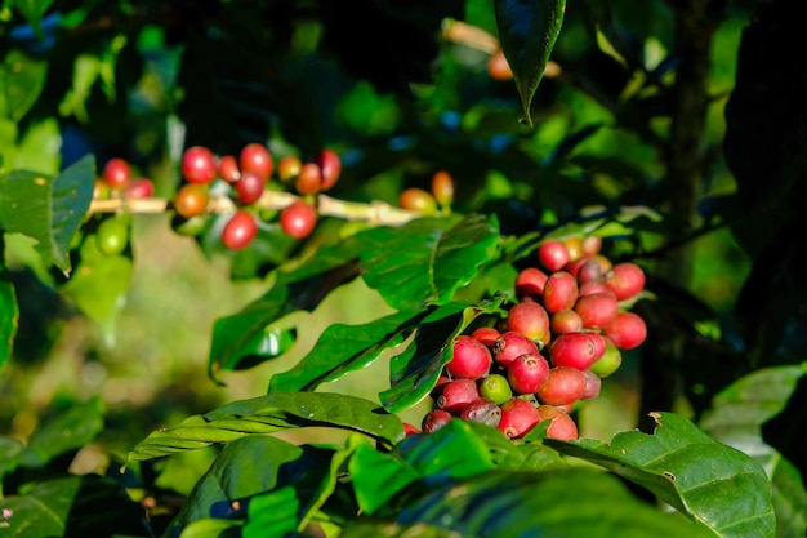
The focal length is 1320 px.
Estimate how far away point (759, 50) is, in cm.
42.9
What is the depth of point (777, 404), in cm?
46.6
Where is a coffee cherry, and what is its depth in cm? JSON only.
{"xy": [576, 350], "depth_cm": 37.0}
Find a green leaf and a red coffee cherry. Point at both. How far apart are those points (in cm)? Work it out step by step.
Green leaf: pixel (271, 421), depth ≈ 33.8 cm
Red coffee cherry: pixel (562, 386), depth ≈ 36.3 cm
Gap across the image ≈ 7.8 cm
Depth gap = 36.3 - 33.8 = 2.5 cm
Total distance = √(gap across the image² + depth gap²) = √(7.8² + 2.5²) = 8.2 cm
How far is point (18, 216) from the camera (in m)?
0.430
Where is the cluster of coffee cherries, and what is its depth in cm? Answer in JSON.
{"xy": [545, 345], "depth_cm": 38.6}
